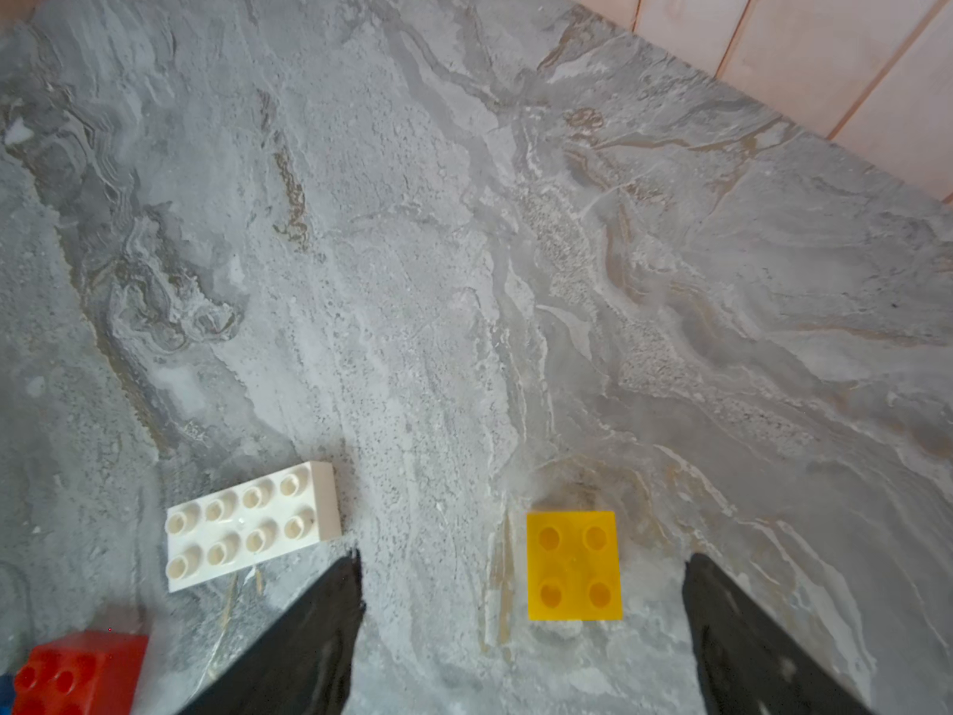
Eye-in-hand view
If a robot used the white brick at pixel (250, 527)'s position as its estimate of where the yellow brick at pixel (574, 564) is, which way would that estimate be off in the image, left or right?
left
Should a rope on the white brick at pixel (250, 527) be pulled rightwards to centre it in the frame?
yes
